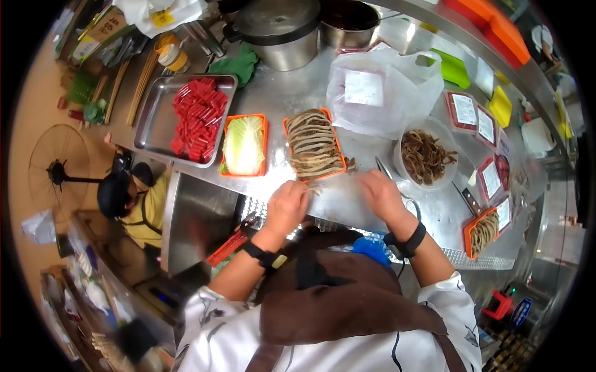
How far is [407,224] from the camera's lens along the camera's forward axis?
0.319 m

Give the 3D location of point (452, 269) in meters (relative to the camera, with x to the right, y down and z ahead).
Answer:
(0.320, 0.189, 0.272)

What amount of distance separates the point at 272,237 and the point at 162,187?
29.67 inches

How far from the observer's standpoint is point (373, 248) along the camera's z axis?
0.413 m

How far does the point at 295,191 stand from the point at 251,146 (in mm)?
171

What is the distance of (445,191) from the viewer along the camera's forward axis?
436 millimetres

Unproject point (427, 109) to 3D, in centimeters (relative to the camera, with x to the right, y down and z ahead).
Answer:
(28.5, -15.8, 33.7)

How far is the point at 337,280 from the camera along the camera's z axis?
0.292 metres

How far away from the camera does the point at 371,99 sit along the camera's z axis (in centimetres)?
42.3

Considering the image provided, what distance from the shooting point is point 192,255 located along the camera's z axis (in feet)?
2.640

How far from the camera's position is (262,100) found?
1.677 ft

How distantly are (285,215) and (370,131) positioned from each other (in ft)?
0.925

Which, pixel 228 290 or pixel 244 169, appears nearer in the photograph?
pixel 228 290

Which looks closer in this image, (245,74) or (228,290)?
(228,290)

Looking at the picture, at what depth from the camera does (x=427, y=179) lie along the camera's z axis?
1.201 feet

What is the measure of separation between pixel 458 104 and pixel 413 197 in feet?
1.218

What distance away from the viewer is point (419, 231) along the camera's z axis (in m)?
0.311

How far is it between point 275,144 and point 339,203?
22.6 cm

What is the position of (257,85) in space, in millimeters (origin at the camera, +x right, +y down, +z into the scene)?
(-126, -284, 515)

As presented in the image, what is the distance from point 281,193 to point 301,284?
0.614 ft
